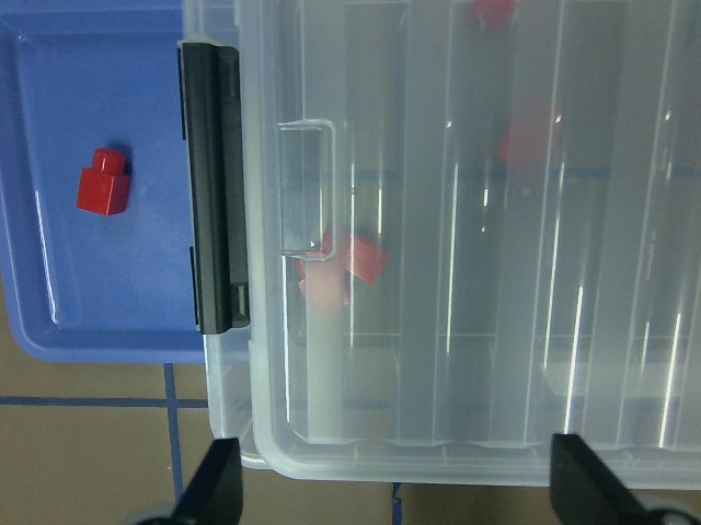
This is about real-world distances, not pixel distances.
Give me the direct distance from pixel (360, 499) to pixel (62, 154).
Around 456mm.
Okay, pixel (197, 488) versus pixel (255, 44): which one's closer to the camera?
Pixel (197, 488).
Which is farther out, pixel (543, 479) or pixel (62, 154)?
Pixel (62, 154).
